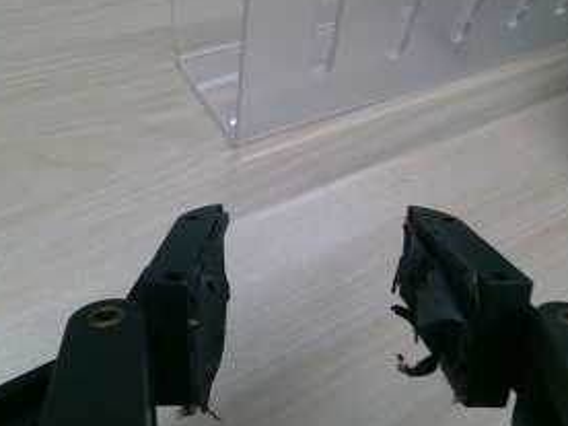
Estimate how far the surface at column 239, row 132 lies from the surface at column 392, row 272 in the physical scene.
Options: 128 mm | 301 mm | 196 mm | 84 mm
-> 84 mm
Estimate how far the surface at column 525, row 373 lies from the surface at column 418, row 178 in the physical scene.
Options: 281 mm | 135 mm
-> 135 mm
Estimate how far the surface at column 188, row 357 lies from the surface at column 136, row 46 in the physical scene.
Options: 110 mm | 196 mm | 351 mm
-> 196 mm
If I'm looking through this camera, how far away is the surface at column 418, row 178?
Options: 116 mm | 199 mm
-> 199 mm
